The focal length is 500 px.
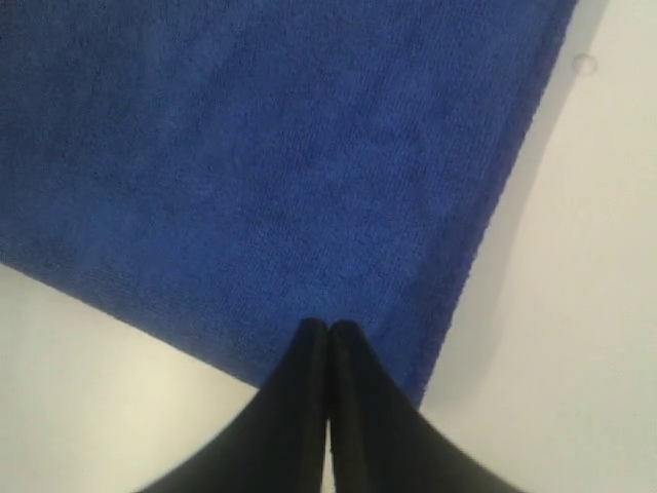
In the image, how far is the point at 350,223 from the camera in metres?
0.153

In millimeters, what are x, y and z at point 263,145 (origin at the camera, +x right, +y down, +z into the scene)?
(-20, -25, 160)

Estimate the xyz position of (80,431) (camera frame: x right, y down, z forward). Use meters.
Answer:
(-0.098, 0.083, 0.203)

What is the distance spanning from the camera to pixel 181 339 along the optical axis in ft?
0.559

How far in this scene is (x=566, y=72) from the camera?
0.133 meters

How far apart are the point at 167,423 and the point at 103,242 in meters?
0.071

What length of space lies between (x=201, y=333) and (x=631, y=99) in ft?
0.465

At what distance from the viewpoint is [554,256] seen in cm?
13.9

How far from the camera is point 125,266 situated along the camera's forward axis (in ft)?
0.579

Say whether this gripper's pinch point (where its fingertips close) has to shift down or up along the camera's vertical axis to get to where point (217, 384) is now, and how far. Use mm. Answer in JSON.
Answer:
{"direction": "down", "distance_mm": 25}

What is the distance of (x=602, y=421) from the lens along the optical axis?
0.140m

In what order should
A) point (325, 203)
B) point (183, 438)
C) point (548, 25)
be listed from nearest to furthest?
1. point (548, 25)
2. point (325, 203)
3. point (183, 438)

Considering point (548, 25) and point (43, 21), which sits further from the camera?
point (43, 21)

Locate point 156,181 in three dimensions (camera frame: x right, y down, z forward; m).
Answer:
(-0.059, -0.015, 0.175)

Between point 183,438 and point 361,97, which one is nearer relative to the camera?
point 361,97

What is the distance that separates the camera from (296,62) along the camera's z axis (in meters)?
0.152

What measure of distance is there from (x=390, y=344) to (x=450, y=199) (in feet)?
0.150

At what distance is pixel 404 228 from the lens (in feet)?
0.482

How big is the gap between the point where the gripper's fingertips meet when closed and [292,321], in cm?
4.1

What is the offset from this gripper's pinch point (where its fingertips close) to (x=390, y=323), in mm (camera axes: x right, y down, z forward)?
(19, -3, 29)

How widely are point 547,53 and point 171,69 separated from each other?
113mm

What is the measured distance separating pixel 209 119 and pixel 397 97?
0.062 m

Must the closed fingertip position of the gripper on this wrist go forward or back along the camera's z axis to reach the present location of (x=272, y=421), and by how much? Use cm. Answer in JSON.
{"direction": "back", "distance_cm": 4.5}

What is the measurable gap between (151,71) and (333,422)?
12.9cm

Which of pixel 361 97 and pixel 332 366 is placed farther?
pixel 361 97

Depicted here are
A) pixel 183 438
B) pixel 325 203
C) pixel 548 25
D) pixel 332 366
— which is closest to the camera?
pixel 332 366

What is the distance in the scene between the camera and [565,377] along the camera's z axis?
14.2cm
